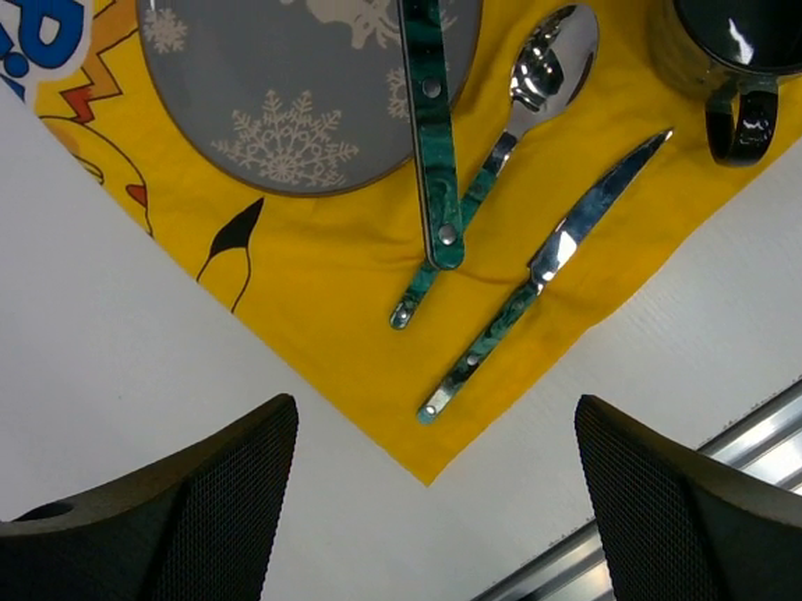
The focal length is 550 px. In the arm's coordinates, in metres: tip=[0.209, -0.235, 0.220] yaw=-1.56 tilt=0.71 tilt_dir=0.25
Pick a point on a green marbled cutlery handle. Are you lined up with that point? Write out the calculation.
Green marbled cutlery handle: pixel (441, 222)
Spot straight below the gripper: (503, 305)
Gap right in the image ≈ -0.006 m
Gap up in the image ≈ 0.049 m
Image right, in the arm's axes = (cos(yaw), sin(yaw)) = (cos(-1.56), sin(-1.56)) = (0.011, -1.000)
Image up, in the arm's axes = (-sin(yaw), cos(yaw)) = (1.000, 0.011)
Move = gap right × image right + gap up × image up = -0.006 × (0.011, -1.000) + 0.049 × (1.000, 0.011) = (0.049, 0.007) m
Goal = tip + move = (0.209, -0.235) + (0.049, 0.007) = (0.258, -0.228) m
Distance to move = √(0.049² + 0.007²) = 0.049 m
Lined up (within 0.02 m)? 0.049 ≥ 0.02, so no
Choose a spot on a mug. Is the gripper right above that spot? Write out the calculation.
Mug: pixel (767, 48)
Spot straight below the gripper: (503, 305)
Gap right in the image ≈ 0.138 m
Gap up in the image ≈ 0.142 m
Image right, in the arm's axes = (cos(yaw), sin(yaw)) = (cos(-1.56), sin(-1.56)) = (0.011, -1.000)
Image up, in the arm's axes = (-sin(yaw), cos(yaw)) = (1.000, 0.011)
Move = gap right × image right + gap up × image up = 0.138 × (0.011, -1.000) + 0.142 × (1.000, 0.011) = (0.144, -0.136) m
Goal = tip + move = (0.209, -0.235) + (0.144, -0.136) = (0.353, -0.371) m
Distance to move = √(0.144² + (-0.136)²) = 0.198 m
Lined up (within 0.02 m)? 0.198 ≥ 0.02, so no
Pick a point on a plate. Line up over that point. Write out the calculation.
Plate: pixel (283, 89)
Spot straight below the gripper: (503, 305)
Gap right in the image ≈ -0.139 m
Gap up in the image ≈ 0.133 m
Image right, in the arm's axes = (cos(yaw), sin(yaw)) = (cos(-1.56), sin(-1.56)) = (0.011, -1.000)
Image up, in the arm's axes = (-sin(yaw), cos(yaw)) = (1.000, 0.011)
Move = gap right × image right + gap up × image up = -0.139 × (0.011, -1.000) + 0.133 × (1.000, 0.011) = (0.131, 0.140) m
Goal = tip + move = (0.209, -0.235) + (0.131, 0.140) = (0.340, -0.095) m
Distance to move = √(0.131² + 0.140²) = 0.192 m
Already lined up (within 0.02 m)? 0.192 ≥ 0.02, so no
